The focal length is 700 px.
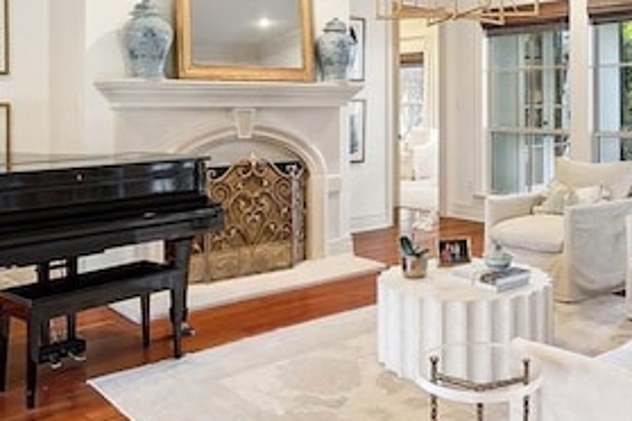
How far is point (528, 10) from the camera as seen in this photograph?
6451mm

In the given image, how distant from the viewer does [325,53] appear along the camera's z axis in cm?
545

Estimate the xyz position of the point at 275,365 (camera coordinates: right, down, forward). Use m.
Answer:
(-0.17, 0.75, 3.73)

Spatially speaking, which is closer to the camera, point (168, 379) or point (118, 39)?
point (168, 379)

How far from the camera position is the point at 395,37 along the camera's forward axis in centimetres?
693

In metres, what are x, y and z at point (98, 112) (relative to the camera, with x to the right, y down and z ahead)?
(-1.37, -0.66, 4.77)

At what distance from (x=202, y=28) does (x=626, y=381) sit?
4.00 m

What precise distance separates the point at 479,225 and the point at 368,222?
1211 mm

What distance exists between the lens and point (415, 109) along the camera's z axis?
1106cm

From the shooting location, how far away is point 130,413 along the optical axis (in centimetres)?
333

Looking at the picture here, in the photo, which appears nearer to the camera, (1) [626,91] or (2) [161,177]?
(2) [161,177]

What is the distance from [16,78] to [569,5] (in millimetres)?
4651

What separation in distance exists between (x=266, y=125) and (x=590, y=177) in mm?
2401

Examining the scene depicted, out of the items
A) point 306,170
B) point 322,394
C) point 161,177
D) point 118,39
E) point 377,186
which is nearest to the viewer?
point 322,394

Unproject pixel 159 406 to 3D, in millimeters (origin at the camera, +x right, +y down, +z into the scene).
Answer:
(-647, 822, 3371)

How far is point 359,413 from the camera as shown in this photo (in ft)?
10.3

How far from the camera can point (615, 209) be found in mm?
4413

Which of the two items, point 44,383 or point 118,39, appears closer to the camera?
point 44,383

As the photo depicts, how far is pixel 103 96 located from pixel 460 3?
13.7 ft

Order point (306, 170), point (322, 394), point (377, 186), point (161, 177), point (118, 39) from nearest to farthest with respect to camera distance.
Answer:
point (322, 394), point (161, 177), point (118, 39), point (306, 170), point (377, 186)

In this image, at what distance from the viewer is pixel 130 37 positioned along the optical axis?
15.2 ft

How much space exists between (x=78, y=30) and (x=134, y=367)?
7.39 ft

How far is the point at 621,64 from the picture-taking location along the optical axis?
19.8 ft
